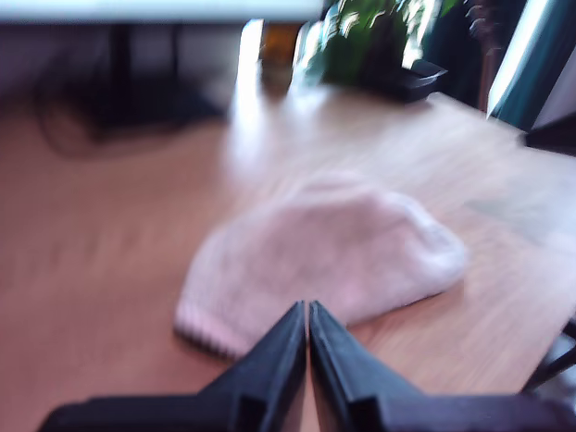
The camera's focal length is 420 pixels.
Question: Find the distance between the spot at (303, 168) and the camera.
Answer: Around 0.48 metres.

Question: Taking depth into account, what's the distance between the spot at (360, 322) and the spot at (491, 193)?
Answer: Best guess: 0.30 metres.

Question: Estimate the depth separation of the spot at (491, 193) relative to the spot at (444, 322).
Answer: The spot at (491, 193) sits 0.19 metres further back.

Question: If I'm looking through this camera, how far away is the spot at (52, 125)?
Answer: Maybe 0.46 metres.

